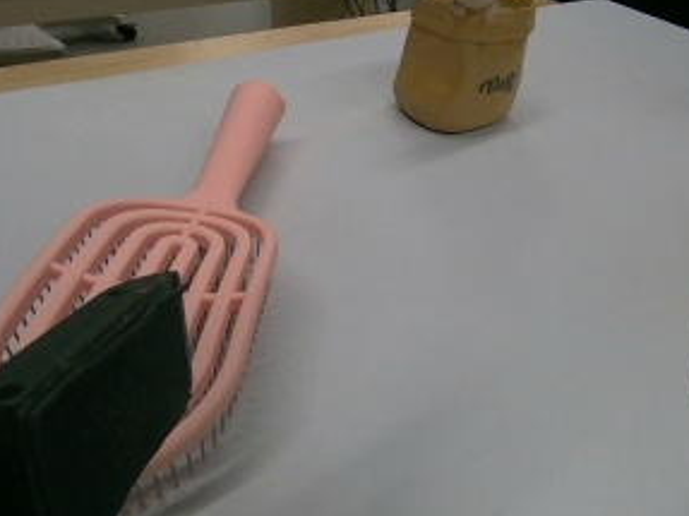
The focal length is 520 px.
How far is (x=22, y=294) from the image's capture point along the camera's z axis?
0.558 ft

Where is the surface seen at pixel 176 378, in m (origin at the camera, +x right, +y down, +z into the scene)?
(-0.026, 0.019, 0.083)

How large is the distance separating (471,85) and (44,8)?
1272 mm

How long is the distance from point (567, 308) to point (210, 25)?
216.5cm

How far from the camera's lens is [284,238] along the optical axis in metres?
0.247

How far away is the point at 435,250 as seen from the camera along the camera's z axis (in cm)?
24.6

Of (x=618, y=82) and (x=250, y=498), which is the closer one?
(x=250, y=498)

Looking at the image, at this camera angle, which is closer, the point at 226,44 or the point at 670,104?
the point at 670,104

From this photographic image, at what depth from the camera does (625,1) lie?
2.309ft

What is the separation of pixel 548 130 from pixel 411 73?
10.4cm

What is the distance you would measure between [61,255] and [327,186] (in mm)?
136

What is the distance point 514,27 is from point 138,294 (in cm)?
29.3

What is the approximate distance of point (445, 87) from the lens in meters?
0.315

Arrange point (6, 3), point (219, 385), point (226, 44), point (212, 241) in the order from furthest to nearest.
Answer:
point (6, 3) → point (226, 44) → point (212, 241) → point (219, 385)

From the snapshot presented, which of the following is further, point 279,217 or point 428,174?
point 428,174

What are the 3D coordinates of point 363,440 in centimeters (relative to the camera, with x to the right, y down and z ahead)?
(0.7, 6.0, 17.1)

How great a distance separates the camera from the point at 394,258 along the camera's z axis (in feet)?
0.788

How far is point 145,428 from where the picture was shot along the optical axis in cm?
7.5

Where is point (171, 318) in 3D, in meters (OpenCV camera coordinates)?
(-0.026, 0.009, 0.081)

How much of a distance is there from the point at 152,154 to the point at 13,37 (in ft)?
5.501

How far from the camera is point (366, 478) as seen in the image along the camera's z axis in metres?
0.161

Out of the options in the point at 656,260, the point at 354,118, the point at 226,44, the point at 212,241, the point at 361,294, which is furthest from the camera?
the point at 226,44

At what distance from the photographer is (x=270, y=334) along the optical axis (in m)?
0.203
